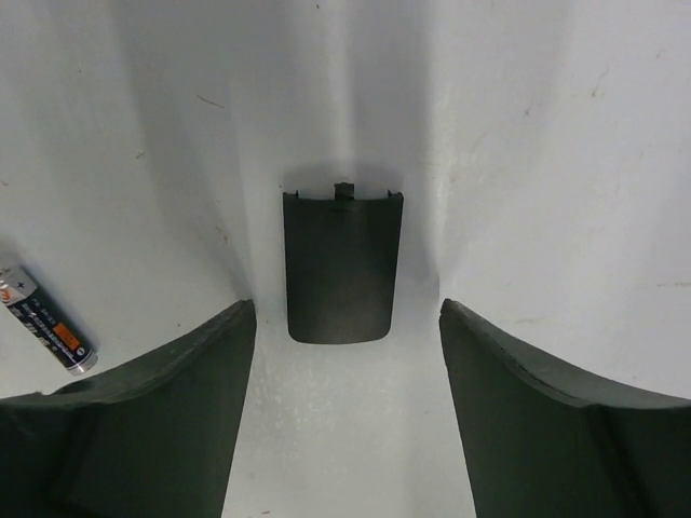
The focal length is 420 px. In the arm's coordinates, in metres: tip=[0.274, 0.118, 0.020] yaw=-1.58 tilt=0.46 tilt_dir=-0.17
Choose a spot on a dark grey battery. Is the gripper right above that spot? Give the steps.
Dark grey battery: pixel (23, 296)
Spot straight below the gripper: (346, 307)
Gap right in the image: about -0.103 m
Gap up in the image: about 0.013 m
Image right, in the arm's axes = (cos(yaw), sin(yaw)) = (cos(-1.58), sin(-1.58)) = (-0.009, -1.000)
Image up, in the arm's axes = (-sin(yaw), cos(yaw)) = (1.000, -0.009)
Move = gap right * image right + gap up * image up = -0.103 * (-0.009, -1.000) + 0.013 * (1.000, -0.009) = (0.014, 0.103) m
New position = tip + move = (0.274, 0.118) + (0.014, 0.103) = (0.288, 0.221) m
Length of the move = sqrt(0.014^2 + 0.103^2) = 0.104 m
Lined up (within 0.02 m)? 0.104 >= 0.02, so no
